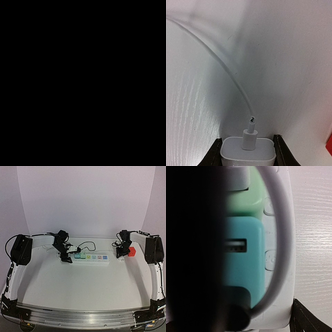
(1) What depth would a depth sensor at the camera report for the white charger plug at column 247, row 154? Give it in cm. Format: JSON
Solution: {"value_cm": 7.5}
